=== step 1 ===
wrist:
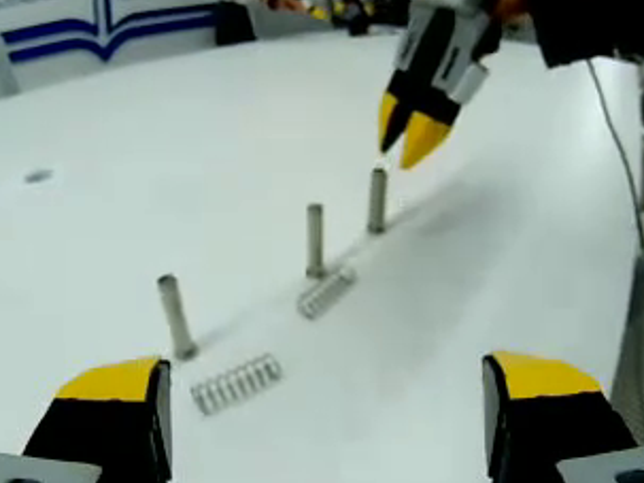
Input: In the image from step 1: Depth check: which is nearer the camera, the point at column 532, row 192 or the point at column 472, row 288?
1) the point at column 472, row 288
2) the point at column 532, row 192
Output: 1
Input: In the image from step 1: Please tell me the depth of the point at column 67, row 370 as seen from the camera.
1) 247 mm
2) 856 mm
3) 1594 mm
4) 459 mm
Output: 1
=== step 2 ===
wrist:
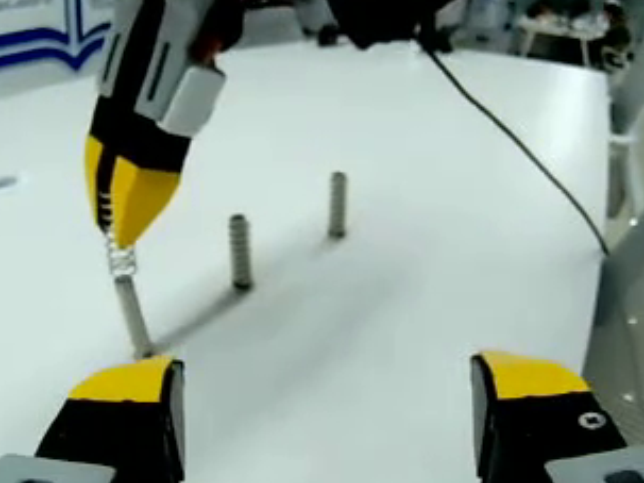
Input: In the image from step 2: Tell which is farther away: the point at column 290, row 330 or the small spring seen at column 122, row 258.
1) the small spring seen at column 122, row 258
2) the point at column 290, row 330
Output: 2
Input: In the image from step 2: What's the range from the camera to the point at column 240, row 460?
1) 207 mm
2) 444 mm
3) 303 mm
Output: 1
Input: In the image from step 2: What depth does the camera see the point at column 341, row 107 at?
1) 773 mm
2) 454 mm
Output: 1
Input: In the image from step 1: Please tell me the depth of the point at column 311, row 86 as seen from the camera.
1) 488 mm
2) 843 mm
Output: 2
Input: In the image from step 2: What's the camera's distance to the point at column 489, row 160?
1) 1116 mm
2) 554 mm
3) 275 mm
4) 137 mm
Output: 2
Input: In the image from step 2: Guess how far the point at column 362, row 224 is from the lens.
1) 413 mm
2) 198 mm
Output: 1
